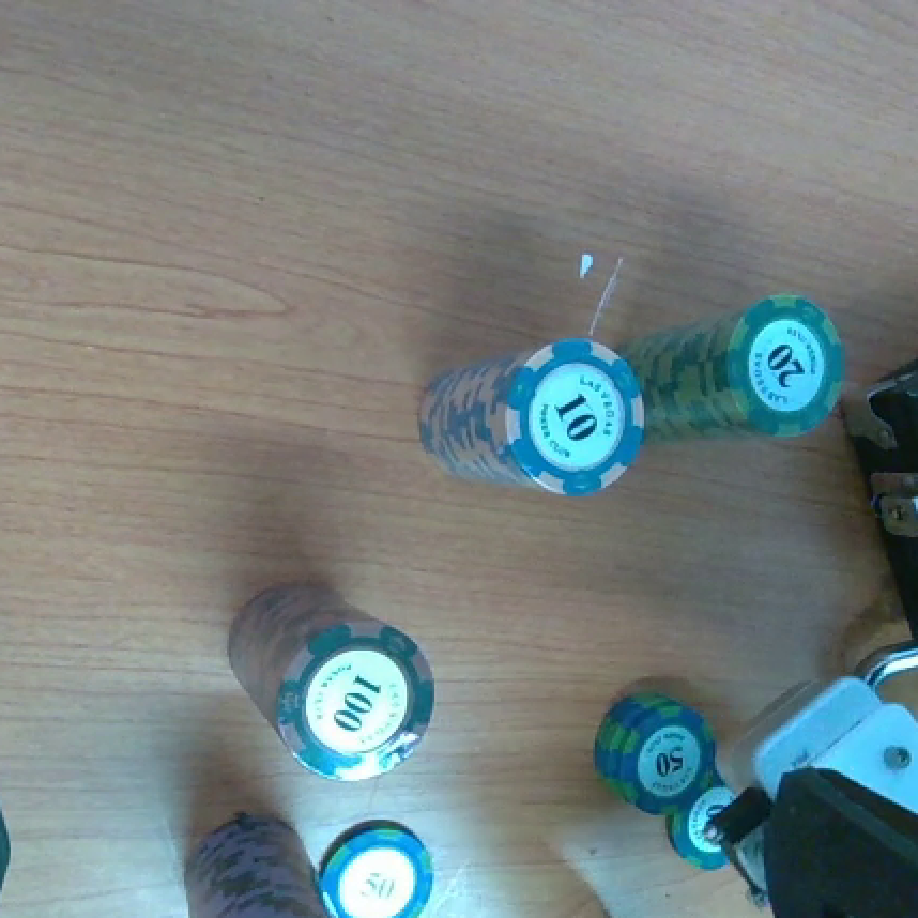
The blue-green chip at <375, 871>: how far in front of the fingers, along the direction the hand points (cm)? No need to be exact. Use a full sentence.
In the gripper's forward direction, the gap from the tips to the blue-green chip at <375, 871> measures 13 centimeters.
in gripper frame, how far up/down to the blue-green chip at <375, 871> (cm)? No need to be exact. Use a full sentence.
The TCP, moving up or down in gripper coordinates to center on the blue-green chip at <375, 871>, needs to go 15 centimeters down.
